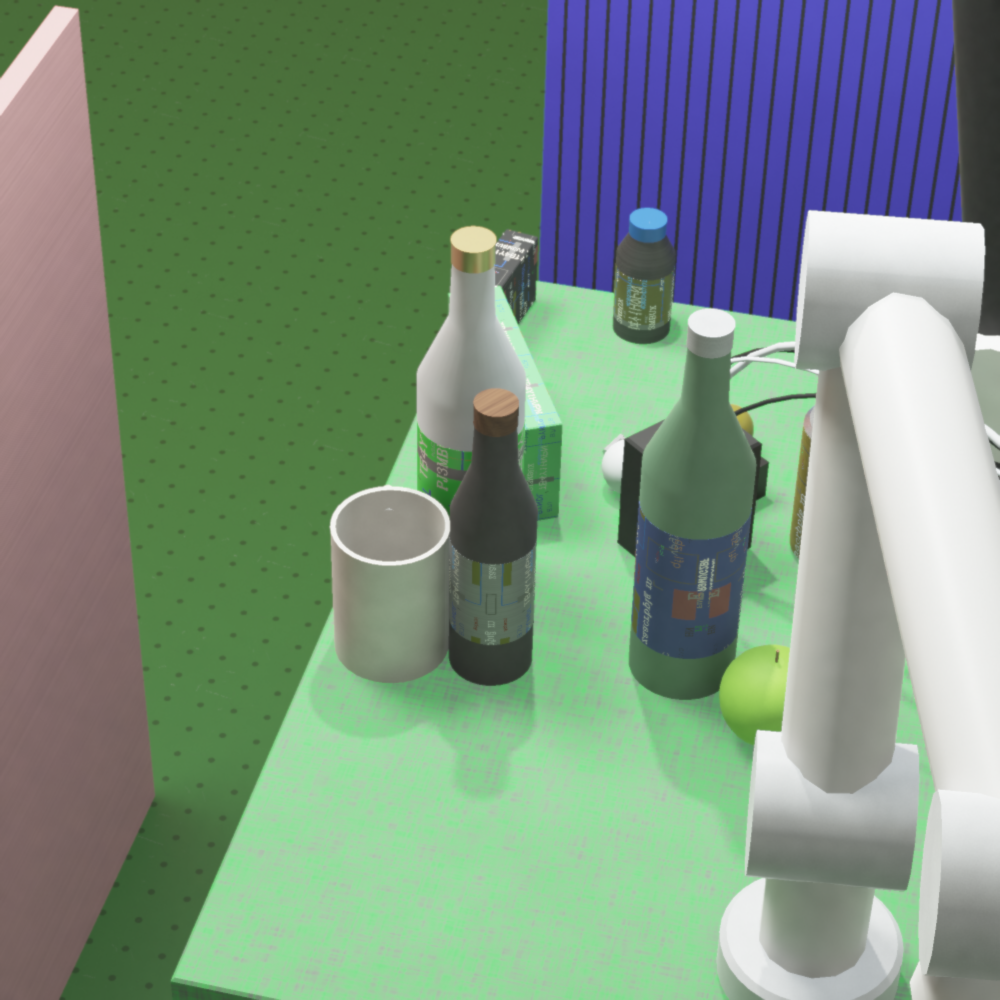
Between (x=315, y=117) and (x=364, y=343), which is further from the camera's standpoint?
(x=315, y=117)

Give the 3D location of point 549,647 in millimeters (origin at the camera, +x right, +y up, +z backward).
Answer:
(35, -106, -1864)

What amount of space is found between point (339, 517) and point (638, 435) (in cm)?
23.4

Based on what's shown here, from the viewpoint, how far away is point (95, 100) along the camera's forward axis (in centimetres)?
382.4

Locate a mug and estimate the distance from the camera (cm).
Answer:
(390,597), 178.0 cm

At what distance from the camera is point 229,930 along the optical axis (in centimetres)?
166.0

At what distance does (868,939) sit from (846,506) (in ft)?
1.051

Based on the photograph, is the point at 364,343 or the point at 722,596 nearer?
the point at 722,596

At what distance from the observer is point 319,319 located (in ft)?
11.236

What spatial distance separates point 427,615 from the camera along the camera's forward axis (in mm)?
1804

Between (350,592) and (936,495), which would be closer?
(936,495)

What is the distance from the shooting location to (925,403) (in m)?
1.351

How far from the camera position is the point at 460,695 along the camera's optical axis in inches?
71.86

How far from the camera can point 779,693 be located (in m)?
1.747

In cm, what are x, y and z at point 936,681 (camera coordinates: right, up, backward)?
(21.2, -8.8, -126.3)

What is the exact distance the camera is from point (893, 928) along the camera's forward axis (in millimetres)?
1626

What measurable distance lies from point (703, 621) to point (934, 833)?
569 millimetres

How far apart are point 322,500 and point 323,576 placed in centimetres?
13.7
